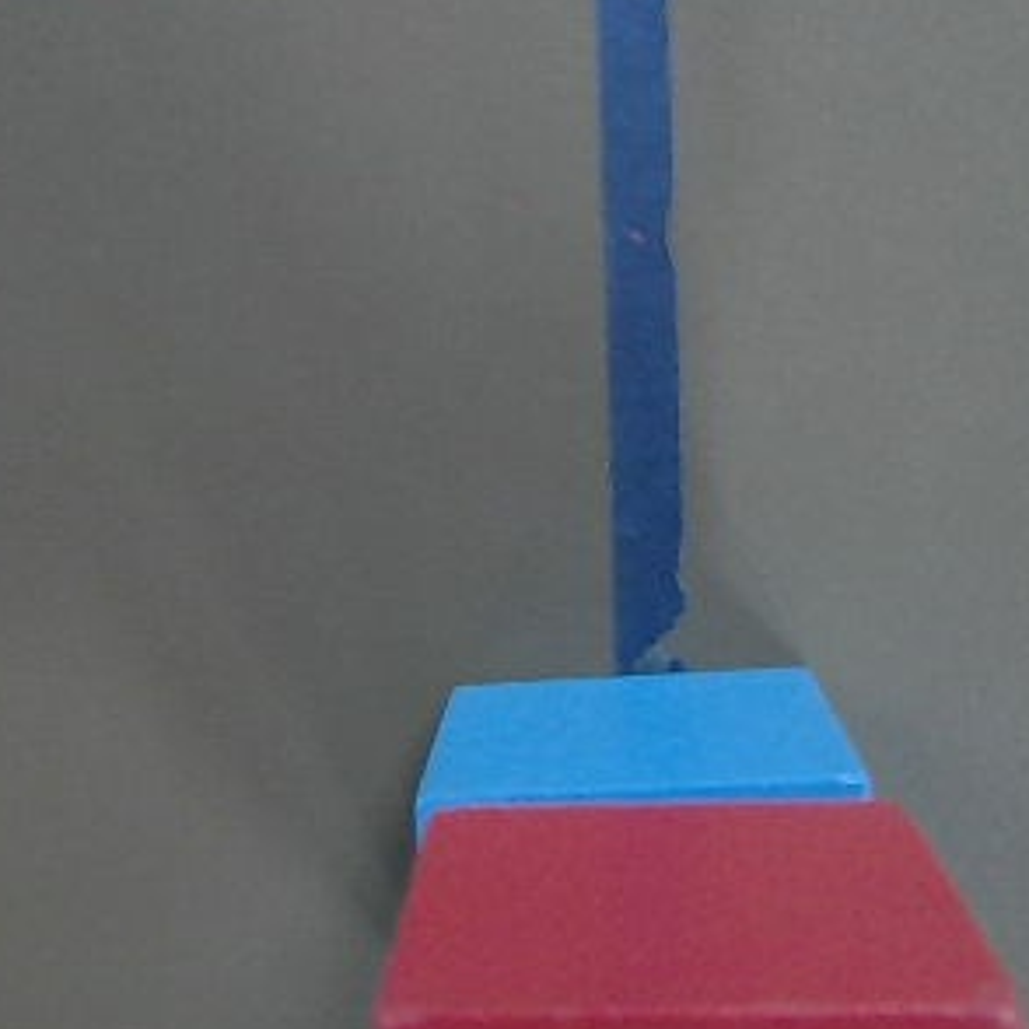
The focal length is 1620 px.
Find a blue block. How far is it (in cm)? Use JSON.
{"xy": [757, 733], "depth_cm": 19.5}
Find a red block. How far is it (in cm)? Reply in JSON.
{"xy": [764, 967], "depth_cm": 13.3}
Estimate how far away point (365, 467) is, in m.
0.23
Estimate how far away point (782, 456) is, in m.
0.23
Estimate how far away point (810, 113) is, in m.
0.23
